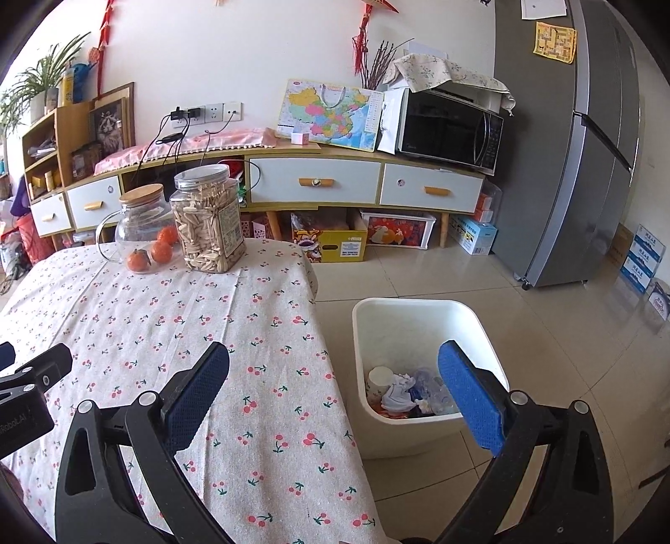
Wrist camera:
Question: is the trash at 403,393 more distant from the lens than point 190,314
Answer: yes

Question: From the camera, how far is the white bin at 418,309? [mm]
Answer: Roughly 440 mm from the viewpoint.

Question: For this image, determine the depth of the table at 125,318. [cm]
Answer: The depth is 26.9 cm.

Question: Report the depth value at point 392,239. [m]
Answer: 1.130 m, roughly.

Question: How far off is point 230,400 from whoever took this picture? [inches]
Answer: Point 230,400 sits about 8.3 in away.

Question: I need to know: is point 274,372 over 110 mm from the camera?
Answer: yes

